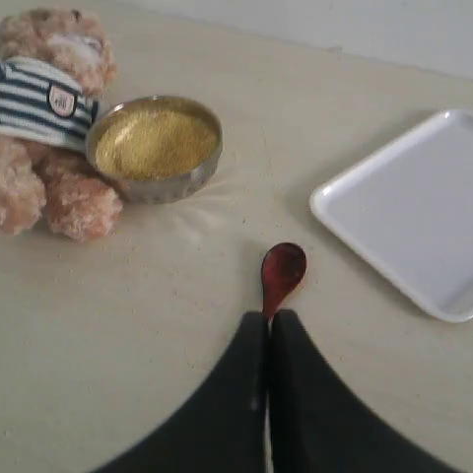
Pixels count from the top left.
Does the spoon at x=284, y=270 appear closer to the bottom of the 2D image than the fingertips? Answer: No
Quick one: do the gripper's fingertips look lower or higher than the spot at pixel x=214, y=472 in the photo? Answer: Higher
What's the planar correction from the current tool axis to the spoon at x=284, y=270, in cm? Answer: Right by 1.6cm and down by 13.6cm
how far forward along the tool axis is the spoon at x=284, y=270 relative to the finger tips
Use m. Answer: 0.307m
